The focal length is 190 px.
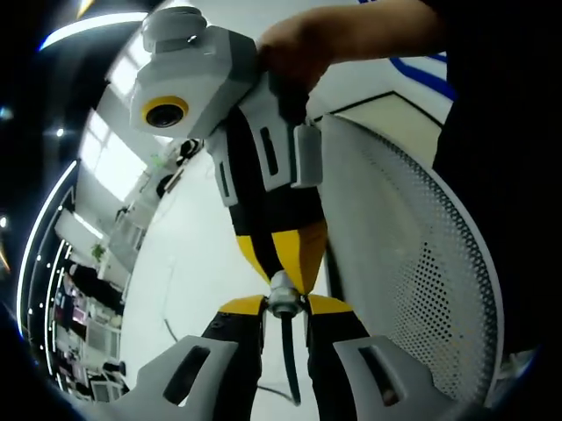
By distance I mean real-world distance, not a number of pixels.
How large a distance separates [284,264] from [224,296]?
37.7 cm

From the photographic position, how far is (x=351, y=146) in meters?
0.17

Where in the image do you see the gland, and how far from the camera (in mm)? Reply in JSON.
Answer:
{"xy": [283, 293], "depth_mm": 106}

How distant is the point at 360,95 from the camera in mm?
1859

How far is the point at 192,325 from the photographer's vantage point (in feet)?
1.29

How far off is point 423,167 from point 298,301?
0.12 metres

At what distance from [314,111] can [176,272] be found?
230.1cm

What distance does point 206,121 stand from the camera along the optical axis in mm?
104

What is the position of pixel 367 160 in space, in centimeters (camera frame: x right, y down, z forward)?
(7.9, -4.7, 15.6)

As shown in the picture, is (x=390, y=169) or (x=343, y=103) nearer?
(x=390, y=169)

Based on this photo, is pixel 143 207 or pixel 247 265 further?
pixel 143 207

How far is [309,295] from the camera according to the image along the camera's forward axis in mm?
108

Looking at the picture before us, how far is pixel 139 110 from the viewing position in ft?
0.22

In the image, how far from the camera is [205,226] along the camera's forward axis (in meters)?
0.63

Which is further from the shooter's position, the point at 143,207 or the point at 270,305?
the point at 143,207

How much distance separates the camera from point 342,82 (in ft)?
5.80

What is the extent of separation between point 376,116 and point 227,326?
2245 millimetres

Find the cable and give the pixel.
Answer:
(288, 364)

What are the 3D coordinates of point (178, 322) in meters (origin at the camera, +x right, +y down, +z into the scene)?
(-0.319, 0.342, 0.426)
